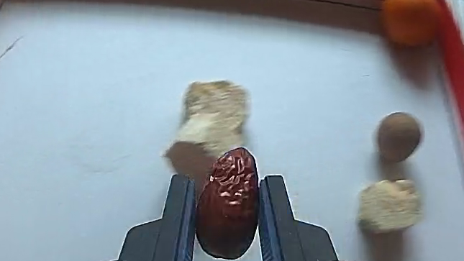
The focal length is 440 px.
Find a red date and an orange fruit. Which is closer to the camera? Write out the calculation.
Red date: at (227, 205), depth: about 11.3 cm
Orange fruit: at (411, 10), depth: about 22.3 cm
Comparison: 11.3 < 22.3
Closer: red date
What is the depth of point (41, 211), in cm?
16.5
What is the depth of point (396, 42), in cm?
23.5
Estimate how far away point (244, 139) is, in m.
0.195
